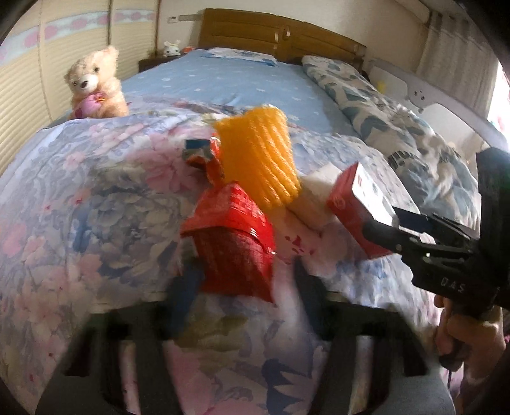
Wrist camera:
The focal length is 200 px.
Is the breadth of the red crinkled packet located at <231, 232> smaller than 0.04 m?
a: Yes
b: No
-> b
The floral bedspread located at <96, 198> or the teddy bear located at <98, 97>: which one is nearer the camera?
a: the floral bedspread
b: the teddy bear
-> a
How long is the red crinkled packet located at <231, 232>, measured along its longest visible side?
a: 0.14 m
b: 0.47 m
c: 0.07 m
d: 0.26 m
-> c
